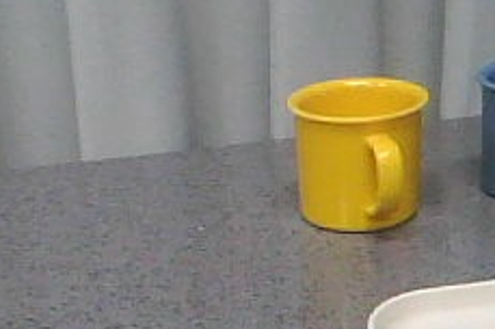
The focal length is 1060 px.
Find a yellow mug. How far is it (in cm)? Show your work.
Pixel: (357, 135)
Edge pixels: (297, 154), (420, 154)
Size in the image = 420 - 297 = 123 px
True size: about 6.6 cm
Depth = focal length * true size / size in the image = 1060 * 6.6 / 123 = 56.9 cm
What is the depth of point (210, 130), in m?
0.747
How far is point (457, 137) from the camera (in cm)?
71.4
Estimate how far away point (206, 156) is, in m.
0.721
